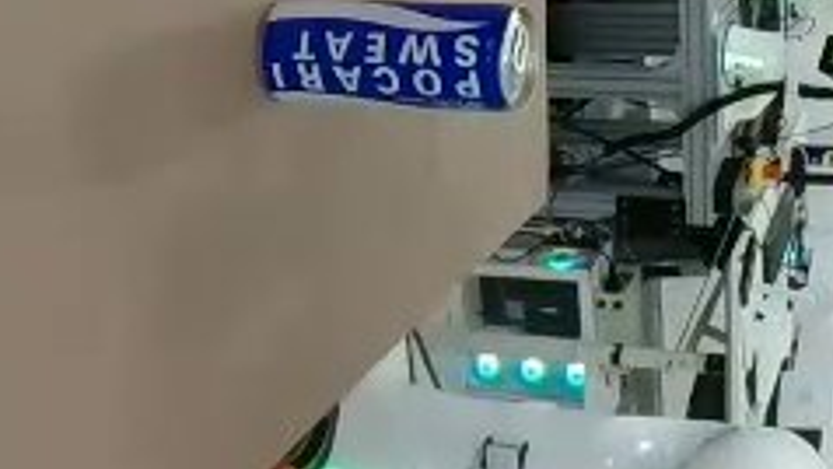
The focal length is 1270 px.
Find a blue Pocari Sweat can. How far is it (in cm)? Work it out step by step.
Pixel: (460, 57)
Edges: (260, 57), (533, 57)
Size in the image = 533 − 260 = 273 px
Actual size ≈ 13.6 cm
Distance from the camera = focal length × actual size ÷ size in the image = 1270 × 13.6 ÷ 273 = 63.3 cm
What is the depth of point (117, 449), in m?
0.535
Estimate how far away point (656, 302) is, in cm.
335.2
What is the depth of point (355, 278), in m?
0.748
